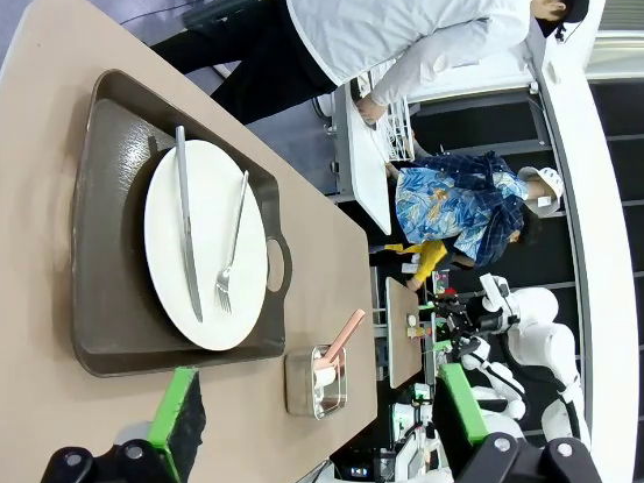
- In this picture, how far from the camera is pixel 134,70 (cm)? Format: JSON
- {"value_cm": 41.6}
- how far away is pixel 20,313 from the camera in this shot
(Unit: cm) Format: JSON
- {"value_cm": 26.3}
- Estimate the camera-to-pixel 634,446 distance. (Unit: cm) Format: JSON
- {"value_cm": 317.1}
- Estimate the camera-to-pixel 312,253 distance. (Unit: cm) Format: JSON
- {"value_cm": 86.7}
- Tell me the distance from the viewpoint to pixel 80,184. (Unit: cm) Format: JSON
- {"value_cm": 32.3}
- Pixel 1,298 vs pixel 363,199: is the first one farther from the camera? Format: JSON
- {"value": false}
